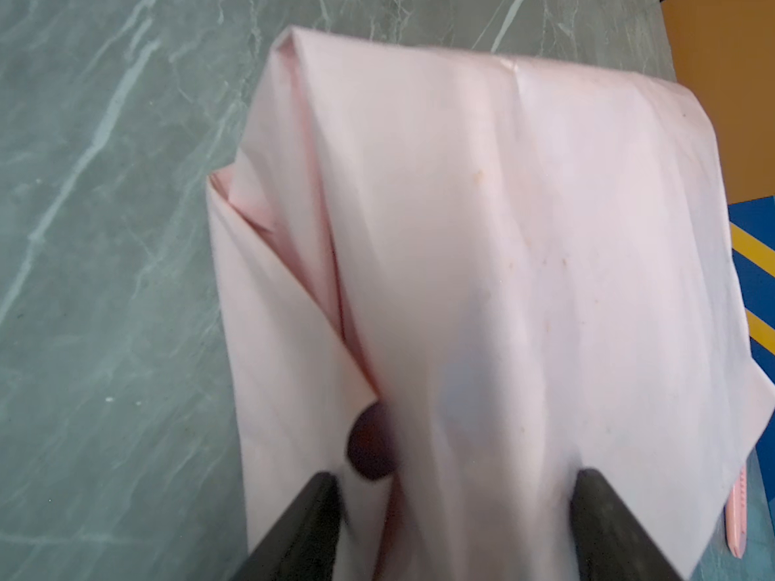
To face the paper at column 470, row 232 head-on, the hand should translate 0.00m to the right and 0.05m up.
